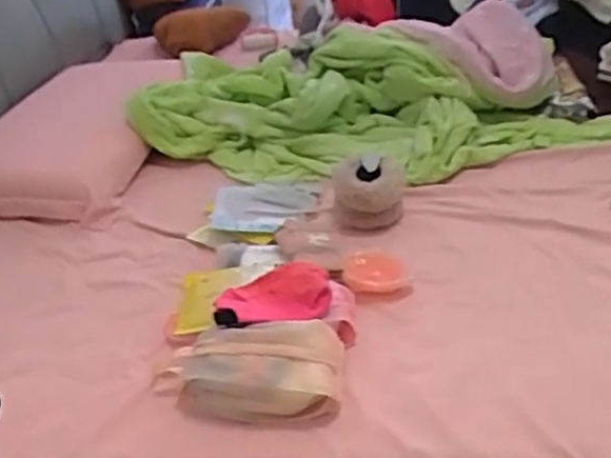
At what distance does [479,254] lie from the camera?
4.019 feet

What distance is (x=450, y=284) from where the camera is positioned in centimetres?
117.7

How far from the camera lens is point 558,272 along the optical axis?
114.9 cm

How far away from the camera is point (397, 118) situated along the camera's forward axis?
67.63 inches

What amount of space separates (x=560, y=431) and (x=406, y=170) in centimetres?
66.7

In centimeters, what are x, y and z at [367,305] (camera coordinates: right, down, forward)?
(10.5, 13.0, 116.7)

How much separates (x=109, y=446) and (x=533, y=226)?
0.83m

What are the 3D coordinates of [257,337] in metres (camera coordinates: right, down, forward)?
(-0.068, 0.156, 1.014)

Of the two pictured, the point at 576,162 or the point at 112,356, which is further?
the point at 576,162

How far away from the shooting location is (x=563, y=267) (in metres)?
1.17

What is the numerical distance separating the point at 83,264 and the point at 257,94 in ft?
2.13

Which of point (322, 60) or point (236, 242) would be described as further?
point (322, 60)

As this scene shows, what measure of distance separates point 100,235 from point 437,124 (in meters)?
0.77

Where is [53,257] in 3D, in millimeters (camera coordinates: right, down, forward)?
(-505, 57, 1454)

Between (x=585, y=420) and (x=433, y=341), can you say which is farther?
(x=433, y=341)

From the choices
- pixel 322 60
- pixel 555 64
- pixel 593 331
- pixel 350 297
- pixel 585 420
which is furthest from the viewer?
pixel 322 60

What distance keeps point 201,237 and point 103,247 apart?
207mm

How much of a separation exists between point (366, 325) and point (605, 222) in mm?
515

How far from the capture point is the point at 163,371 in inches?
43.31

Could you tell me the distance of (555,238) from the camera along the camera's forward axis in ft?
4.13

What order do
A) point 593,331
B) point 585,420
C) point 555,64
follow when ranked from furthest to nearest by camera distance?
point 555,64, point 593,331, point 585,420

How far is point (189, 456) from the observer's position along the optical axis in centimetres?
97.7

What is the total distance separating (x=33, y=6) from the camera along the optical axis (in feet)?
7.33
